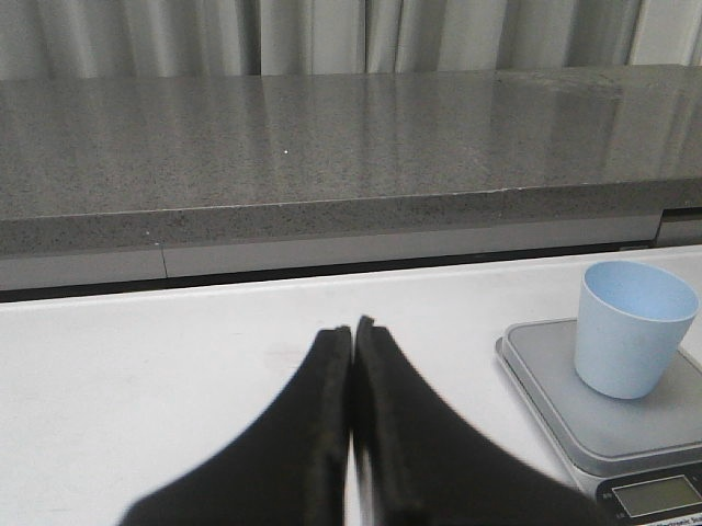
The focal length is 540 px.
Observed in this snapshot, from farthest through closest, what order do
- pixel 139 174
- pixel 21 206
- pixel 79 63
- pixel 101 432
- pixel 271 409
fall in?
pixel 79 63 > pixel 139 174 > pixel 21 206 > pixel 101 432 > pixel 271 409

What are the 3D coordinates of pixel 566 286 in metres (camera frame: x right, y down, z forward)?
(0.237, 0.053, 0.598)

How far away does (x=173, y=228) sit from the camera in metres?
0.552

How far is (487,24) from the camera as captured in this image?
1.142 metres

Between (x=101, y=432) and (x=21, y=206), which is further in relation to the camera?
(x=21, y=206)

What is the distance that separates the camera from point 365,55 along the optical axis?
1.123 meters

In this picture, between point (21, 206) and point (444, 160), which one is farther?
point (444, 160)

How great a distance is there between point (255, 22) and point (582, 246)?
0.760 meters

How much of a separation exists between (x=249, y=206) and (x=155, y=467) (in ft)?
0.850

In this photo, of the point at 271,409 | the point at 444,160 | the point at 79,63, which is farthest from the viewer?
the point at 79,63

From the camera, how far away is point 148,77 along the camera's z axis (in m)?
1.057

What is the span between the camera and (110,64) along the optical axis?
1.055m

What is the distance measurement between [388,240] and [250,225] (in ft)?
0.512

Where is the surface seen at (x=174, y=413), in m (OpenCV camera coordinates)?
(-0.142, 0.140, 0.434)

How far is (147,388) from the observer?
0.458 meters

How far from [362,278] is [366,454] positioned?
514mm

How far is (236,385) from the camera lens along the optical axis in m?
0.462

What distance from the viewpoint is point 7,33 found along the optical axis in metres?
0.985

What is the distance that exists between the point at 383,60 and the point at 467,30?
0.203 meters

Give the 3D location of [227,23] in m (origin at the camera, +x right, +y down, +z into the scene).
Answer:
(-0.238, -0.412, 1.036)

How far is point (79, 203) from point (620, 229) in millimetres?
617

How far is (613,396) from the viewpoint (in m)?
0.396

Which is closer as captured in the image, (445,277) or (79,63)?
(445,277)
